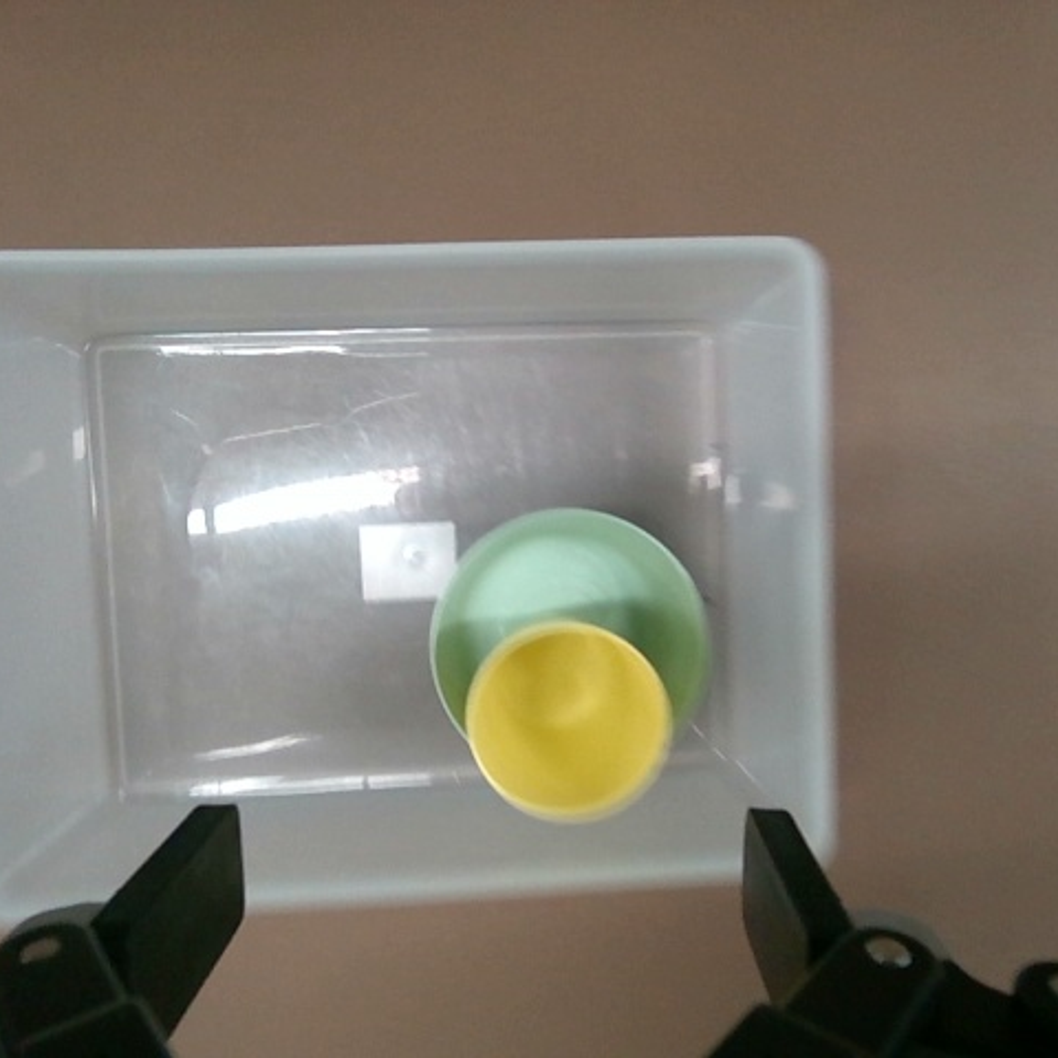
To fit around the cup, the fingers should spread 81 mm.
